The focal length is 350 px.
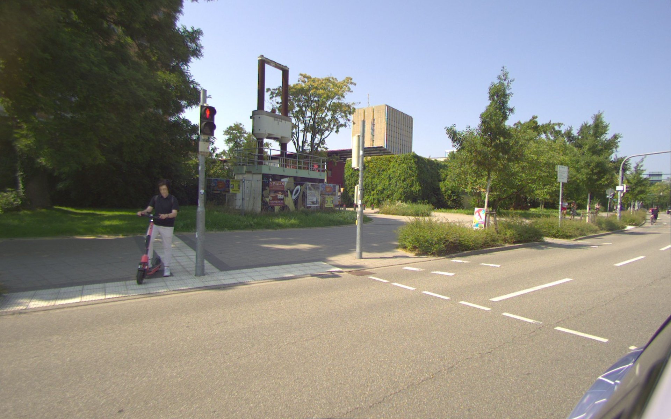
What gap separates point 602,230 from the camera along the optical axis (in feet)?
62.8

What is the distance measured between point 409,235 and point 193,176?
65.1 feet

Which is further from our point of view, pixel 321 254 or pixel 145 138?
pixel 145 138

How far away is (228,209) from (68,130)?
23.8 feet

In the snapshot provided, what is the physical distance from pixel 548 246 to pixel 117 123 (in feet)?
50.7

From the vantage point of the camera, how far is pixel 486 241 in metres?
11.4

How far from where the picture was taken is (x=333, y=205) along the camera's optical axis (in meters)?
20.6

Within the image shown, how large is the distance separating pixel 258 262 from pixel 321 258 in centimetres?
166

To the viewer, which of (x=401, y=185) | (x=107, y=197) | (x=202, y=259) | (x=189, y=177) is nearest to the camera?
(x=202, y=259)

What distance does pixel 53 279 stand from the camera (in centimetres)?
602

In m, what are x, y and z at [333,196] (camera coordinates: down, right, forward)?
(-0.52, 0.16, 20.48)

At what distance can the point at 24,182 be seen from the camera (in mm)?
14152

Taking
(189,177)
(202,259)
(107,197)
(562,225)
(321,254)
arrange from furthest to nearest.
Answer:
(189,177), (107,197), (562,225), (321,254), (202,259)

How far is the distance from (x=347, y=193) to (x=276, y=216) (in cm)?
2518

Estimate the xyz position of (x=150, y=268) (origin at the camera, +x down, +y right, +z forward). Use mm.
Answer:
(1124, -3333, 6412)

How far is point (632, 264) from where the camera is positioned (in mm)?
8905

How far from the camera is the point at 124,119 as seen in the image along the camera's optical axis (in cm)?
1184

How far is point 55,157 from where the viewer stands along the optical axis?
1072 cm

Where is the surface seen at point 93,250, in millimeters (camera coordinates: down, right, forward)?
(1050, -5784, 8460)

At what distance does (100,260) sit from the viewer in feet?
24.7

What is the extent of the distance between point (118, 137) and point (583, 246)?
16.8 m

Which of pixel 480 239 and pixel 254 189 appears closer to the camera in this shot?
pixel 480 239

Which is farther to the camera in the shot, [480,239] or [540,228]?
[540,228]
